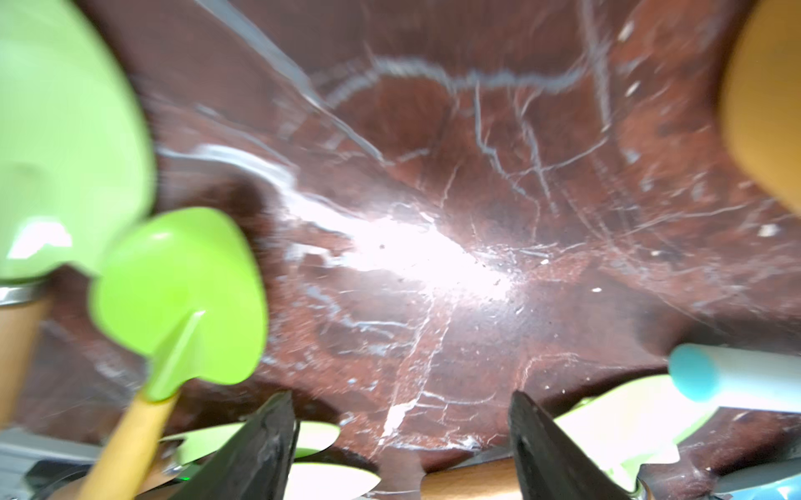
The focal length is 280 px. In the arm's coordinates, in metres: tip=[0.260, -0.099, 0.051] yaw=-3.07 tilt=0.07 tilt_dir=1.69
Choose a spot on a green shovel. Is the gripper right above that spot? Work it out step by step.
Green shovel: pixel (76, 151)
Where the gripper would land: (399, 310)
Gap right in the picture ≈ -0.109 m
Gap up in the picture ≈ 0.070 m
Picture right, in the arm's axes = (cos(yaw), sin(yaw)) = (cos(-3.07), sin(-3.07)) = (-0.997, -0.072)
Picture up, in the arm's axes = (-sin(yaw), cos(yaw)) = (0.072, -0.997)
Move = gap right × picture right + gap up × picture up = -0.109 × (-0.997, -0.072) + 0.070 × (0.072, -0.997) = (0.114, -0.062) m
Target = tip + move = (0.260, -0.099) + (0.114, -0.062) = (0.374, -0.161) m
Length of the move = √(0.114² + (-0.062)²) = 0.130 m
Lined up (within 0.02 m)? 0.130 ≥ 0.02, so no
